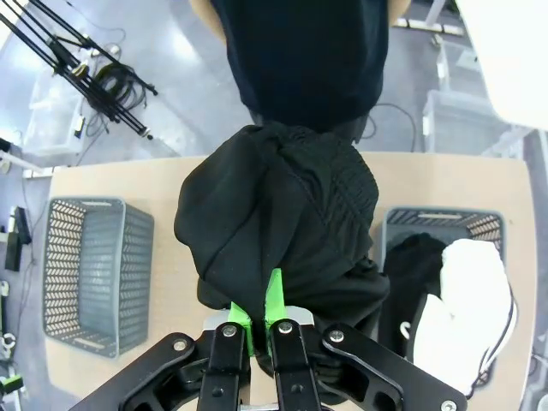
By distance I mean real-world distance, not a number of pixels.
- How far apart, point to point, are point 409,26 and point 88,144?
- 2148 millimetres
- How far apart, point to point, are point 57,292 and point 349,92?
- 750 millimetres
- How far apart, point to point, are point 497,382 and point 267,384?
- 501 millimetres
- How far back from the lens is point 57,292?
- 557 millimetres
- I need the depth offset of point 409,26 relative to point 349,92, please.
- 992 millimetres
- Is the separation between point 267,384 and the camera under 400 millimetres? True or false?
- False
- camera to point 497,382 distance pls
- 476 millimetres
